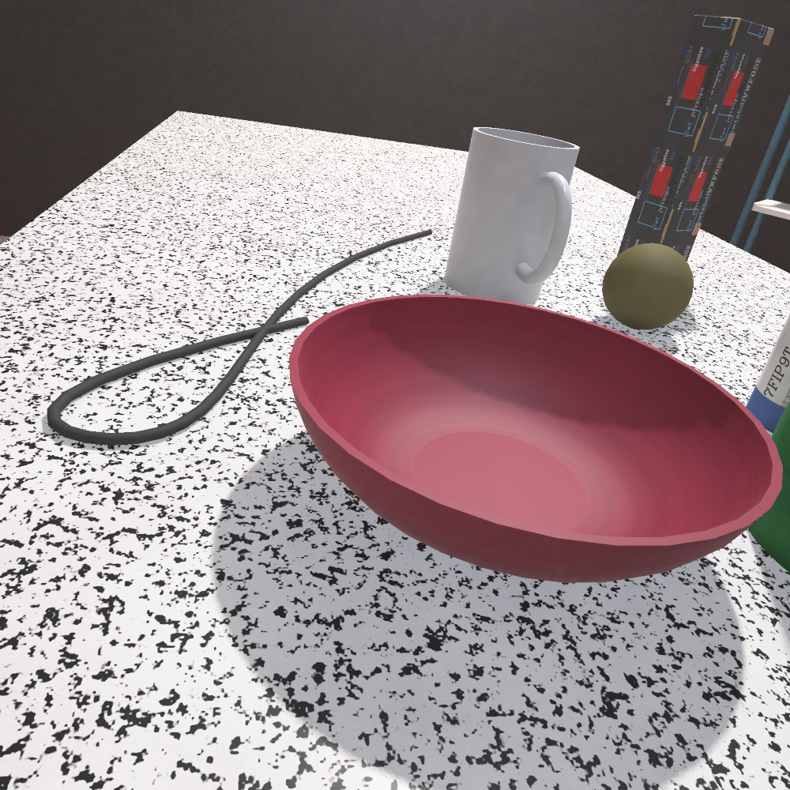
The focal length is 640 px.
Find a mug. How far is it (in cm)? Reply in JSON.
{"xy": [511, 215], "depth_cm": 41.2}
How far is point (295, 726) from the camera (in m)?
0.15
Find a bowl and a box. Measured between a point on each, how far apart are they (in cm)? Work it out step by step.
Bowl: pixel (530, 437), depth: about 28.0 cm
Box: pixel (696, 130), depth: about 47.2 cm
Difference across the image: about 26.7 cm
Depth difference = 47.2 - 28.0 = 19.2 cm
Total distance = sqrt(difference across the image^2 + depth difference^2) = sqrt(26.7^2 + 19.2^2) = 32.9 cm
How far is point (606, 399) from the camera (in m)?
0.28
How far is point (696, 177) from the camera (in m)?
0.49
